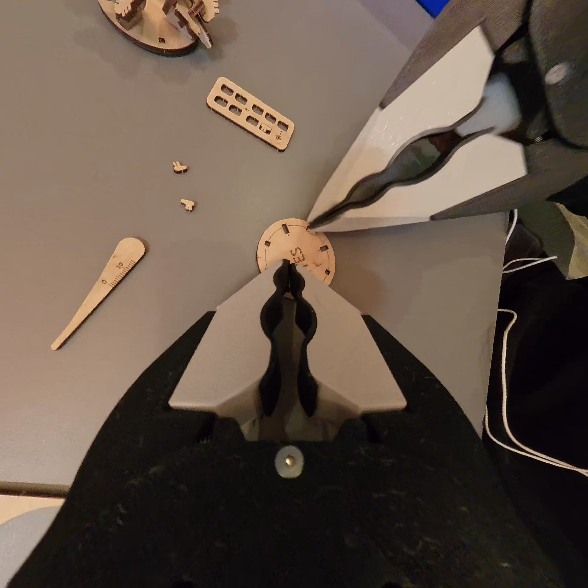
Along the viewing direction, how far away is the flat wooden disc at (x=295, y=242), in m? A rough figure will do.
The flat wooden disc at (x=295, y=242) lies at roughly 0.16 meters from the camera.
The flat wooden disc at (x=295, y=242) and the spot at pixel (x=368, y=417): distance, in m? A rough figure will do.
Straight-line distance, the flat wooden disc at (x=295, y=242) to the spot at pixel (x=368, y=417): 0.12 meters.
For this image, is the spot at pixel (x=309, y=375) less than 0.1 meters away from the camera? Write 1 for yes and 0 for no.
1
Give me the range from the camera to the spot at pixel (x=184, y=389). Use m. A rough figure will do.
The spot at pixel (x=184, y=389) lies at roughly 0.07 meters from the camera.
